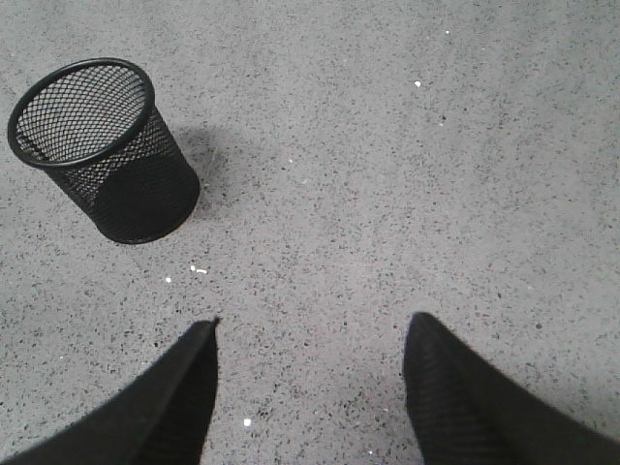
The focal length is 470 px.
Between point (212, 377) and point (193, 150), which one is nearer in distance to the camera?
point (212, 377)

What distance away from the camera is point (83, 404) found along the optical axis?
0.944ft

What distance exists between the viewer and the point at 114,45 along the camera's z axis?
1.554 feet

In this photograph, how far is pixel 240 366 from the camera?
0.948ft

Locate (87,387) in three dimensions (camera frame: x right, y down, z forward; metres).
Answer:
(-0.138, 0.101, 0.293)

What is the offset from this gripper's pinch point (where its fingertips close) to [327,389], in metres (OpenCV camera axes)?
(0.008, 0.065, 0.159)

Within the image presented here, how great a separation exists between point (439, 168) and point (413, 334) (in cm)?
26.2

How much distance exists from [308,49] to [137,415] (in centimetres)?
40.8

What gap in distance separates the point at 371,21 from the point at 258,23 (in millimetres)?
110

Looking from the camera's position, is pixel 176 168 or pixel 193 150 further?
pixel 193 150

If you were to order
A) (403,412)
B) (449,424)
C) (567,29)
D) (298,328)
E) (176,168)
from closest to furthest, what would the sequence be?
1. (449,424)
2. (403,412)
3. (298,328)
4. (176,168)
5. (567,29)

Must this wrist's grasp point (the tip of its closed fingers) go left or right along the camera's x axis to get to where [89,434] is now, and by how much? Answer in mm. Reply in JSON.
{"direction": "left", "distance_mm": 33}

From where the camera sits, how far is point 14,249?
13.98 inches

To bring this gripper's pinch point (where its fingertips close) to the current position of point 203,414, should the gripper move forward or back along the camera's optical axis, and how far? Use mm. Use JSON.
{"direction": "back", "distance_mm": 21}

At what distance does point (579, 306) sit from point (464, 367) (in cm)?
23.9

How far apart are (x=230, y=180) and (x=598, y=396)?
10.78 inches

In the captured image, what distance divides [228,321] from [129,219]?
9.7 centimetres

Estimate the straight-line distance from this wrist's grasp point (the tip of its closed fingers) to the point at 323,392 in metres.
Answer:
0.171

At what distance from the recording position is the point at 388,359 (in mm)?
281

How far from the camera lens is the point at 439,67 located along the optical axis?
1.323ft

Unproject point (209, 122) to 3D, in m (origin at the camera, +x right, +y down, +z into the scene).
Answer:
(-0.088, -0.084, 0.401)

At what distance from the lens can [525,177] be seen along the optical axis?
0.336 meters

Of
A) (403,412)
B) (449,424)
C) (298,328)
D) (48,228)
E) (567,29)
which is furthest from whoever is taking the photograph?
(567,29)

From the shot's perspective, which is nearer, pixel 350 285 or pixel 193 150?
pixel 350 285

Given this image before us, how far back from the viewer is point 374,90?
39.9cm

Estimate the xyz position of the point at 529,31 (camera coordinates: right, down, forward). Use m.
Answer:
(0.186, -0.165, 0.413)

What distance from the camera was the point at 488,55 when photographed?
0.404m
